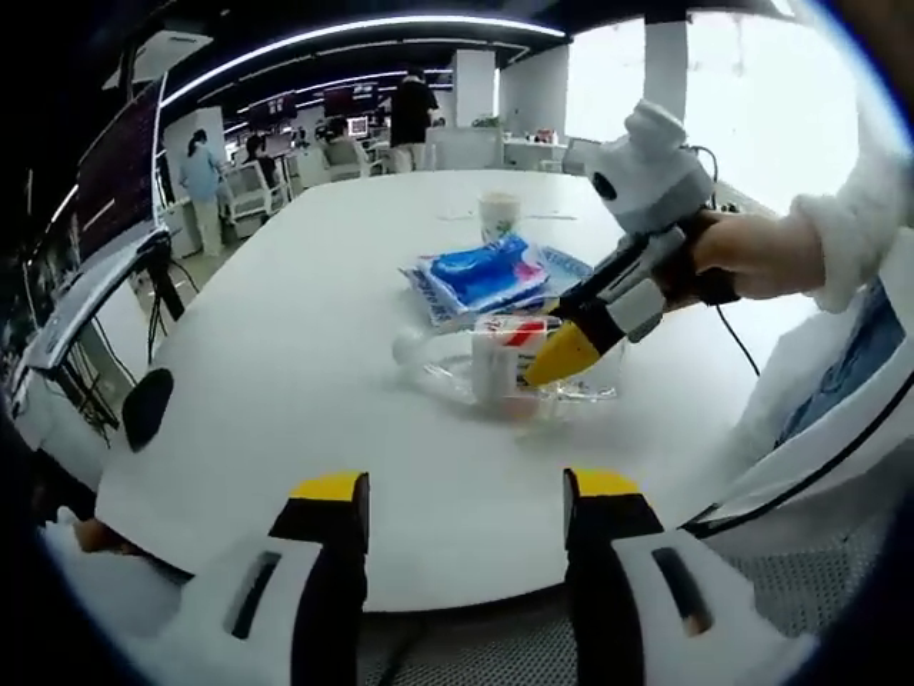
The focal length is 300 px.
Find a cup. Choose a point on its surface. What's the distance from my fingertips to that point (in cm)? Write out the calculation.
Where the fingertips would meet: at (460, 455), depth ≈ 12.4 cm
Cup: at (500, 207), depth ≈ 37.7 cm
Forward = object depth - fingertip depth = 37.7 - 12.4 = 25.3 cm
Right of the fingertips ≈ 4.9 cm
Down from the fingertips ≈ -22.8 cm
Straight-line distance = √(forward² + right² + down²) = √(25.3² + 4.9² + (-22.8)²) = 34.4 cm
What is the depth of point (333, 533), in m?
0.066
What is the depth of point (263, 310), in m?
0.321
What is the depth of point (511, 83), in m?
4.457
